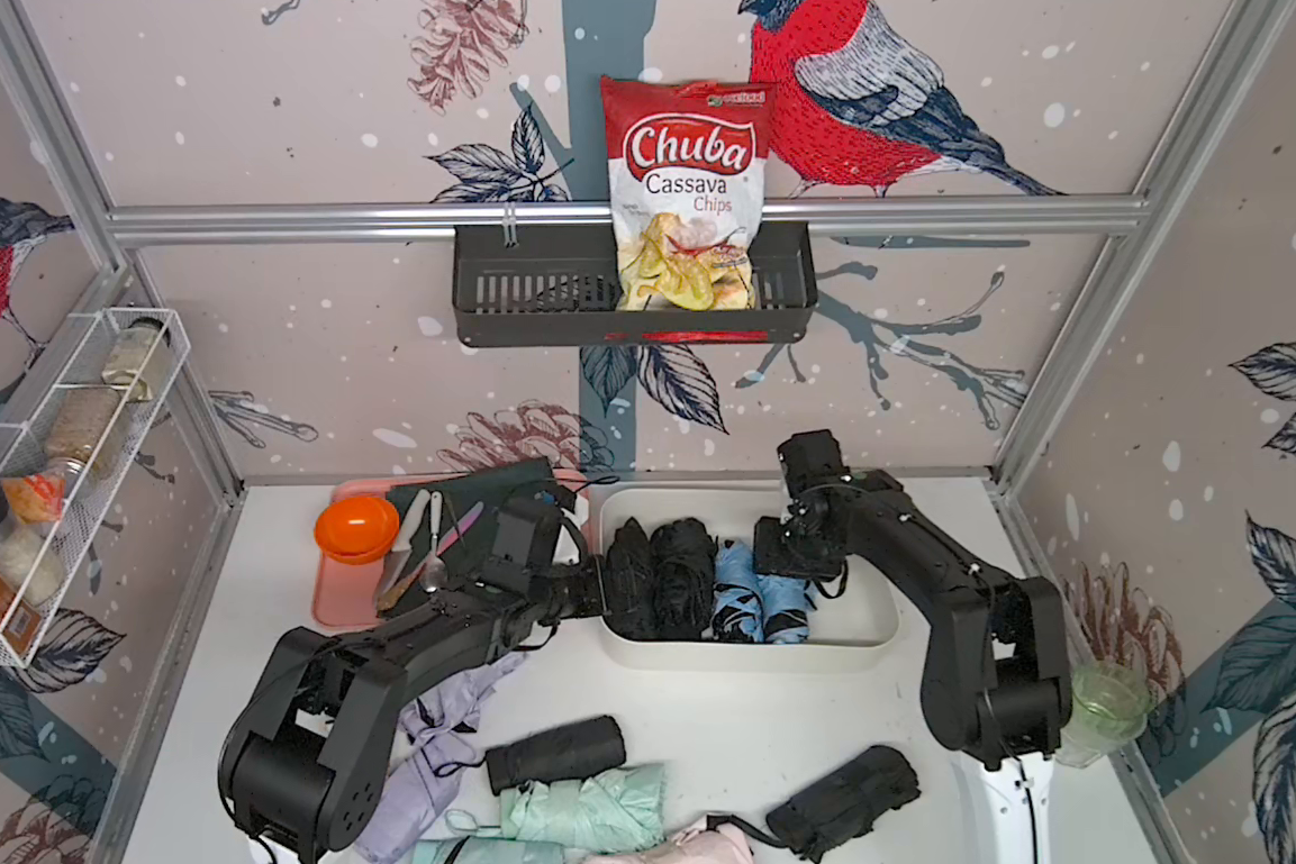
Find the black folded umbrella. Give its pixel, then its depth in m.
(628, 574), 0.875 m
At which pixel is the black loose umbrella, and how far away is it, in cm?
(688, 578), 100.1 cm
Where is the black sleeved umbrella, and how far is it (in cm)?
(840, 808), 86.1 cm
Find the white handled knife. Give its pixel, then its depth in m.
(404, 542), 1.140 m
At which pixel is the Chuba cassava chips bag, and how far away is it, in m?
(685, 175), 0.832 m
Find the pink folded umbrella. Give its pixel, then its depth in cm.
(709, 863), 81.2 cm
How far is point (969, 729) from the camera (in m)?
0.613
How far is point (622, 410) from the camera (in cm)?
120.6
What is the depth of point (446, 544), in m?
1.143
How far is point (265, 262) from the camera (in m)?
1.027
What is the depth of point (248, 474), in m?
1.271
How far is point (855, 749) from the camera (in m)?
0.939
